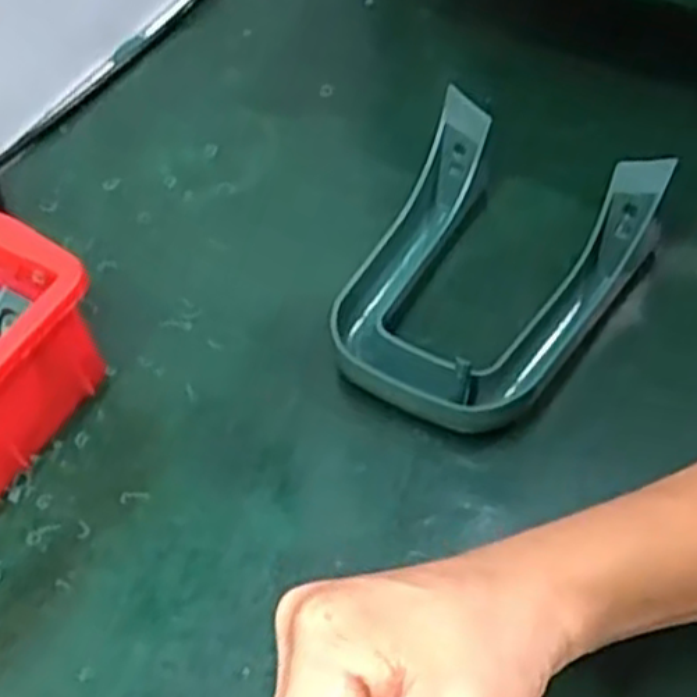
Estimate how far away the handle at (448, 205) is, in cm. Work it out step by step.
Endpoints: (621, 161), (476, 433)
Real size: about 15.3 cm
Size in the image = sqrt((621 - 476)^2 + (433 - 161)^2) = 308 px
Focal length: about 970 px
Distance = focal length * real size / size in the image = 970 * 15.3 / 308 = 48.2 cm
